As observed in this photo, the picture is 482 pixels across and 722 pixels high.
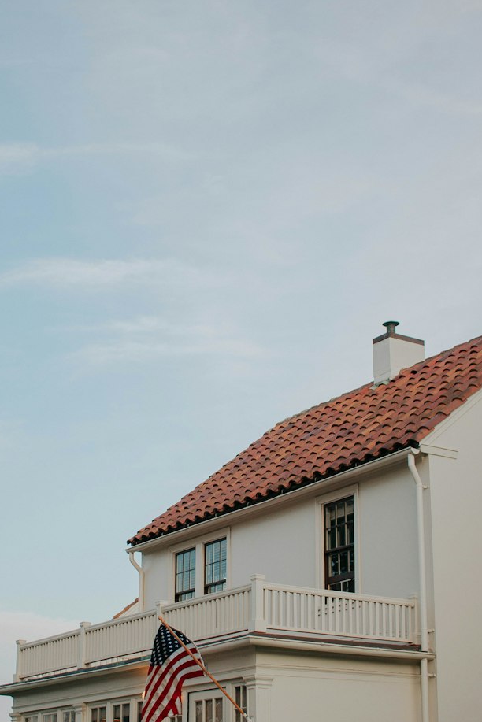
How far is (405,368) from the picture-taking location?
22.7 meters

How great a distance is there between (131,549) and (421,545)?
353 inches

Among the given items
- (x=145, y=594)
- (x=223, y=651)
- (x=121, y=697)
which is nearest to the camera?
(x=223, y=651)

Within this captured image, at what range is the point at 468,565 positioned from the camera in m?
17.7

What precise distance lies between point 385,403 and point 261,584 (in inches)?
237

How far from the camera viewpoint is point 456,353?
2125 cm

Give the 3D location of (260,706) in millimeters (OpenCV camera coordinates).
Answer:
(260, 4558, 15009)

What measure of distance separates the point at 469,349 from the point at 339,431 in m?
2.77

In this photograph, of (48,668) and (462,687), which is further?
(48,668)

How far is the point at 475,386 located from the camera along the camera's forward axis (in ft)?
61.2

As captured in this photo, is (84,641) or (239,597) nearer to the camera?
(239,597)

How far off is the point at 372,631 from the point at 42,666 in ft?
25.8

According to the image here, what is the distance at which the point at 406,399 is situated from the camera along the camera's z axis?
20.1 metres

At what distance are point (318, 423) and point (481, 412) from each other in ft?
15.6

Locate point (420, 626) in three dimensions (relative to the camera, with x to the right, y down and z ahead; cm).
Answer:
(265, 392, 1698)

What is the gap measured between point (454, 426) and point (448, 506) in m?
1.32

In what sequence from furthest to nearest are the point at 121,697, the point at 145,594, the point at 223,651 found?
the point at 145,594 → the point at 121,697 → the point at 223,651

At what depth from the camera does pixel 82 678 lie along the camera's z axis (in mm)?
19815

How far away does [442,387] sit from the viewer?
19.5 metres

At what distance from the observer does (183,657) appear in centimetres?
1571

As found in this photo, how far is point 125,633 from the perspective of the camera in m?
19.1

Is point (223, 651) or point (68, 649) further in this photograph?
point (68, 649)

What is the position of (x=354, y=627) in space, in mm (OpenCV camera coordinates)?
(1627, 3800, 16380)
